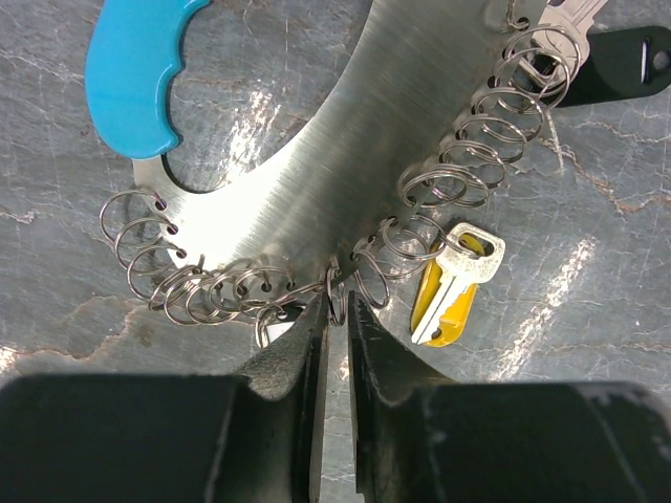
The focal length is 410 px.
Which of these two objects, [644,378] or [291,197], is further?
[644,378]

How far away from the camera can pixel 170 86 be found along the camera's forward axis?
137mm

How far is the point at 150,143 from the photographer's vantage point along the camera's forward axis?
14.0cm

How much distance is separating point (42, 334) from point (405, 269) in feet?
0.489

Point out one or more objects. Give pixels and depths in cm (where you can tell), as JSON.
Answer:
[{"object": "yellow key", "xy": [445, 299], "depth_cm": 16.2}, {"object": "keyring", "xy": [315, 157]}, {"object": "light-blue grip", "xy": [137, 62], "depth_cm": 13.3}, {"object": "black key", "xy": [620, 62], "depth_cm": 13.7}]

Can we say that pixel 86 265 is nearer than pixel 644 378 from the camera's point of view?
Yes

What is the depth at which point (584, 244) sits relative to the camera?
158 mm

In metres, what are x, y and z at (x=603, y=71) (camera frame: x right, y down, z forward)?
(0.088, -0.061, 0.137)

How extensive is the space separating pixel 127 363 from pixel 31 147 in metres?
0.090

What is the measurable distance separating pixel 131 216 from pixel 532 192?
14.8 cm

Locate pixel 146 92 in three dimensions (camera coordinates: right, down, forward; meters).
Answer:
(-0.065, -0.053, 0.136)

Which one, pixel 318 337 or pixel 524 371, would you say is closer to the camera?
pixel 318 337

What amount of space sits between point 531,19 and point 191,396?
0.150 metres

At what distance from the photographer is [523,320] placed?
16.8 centimetres

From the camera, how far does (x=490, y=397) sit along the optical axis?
3.3 cm

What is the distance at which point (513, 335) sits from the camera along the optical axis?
6.69 inches

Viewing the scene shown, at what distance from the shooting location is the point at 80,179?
14.7 centimetres

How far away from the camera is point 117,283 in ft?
0.523
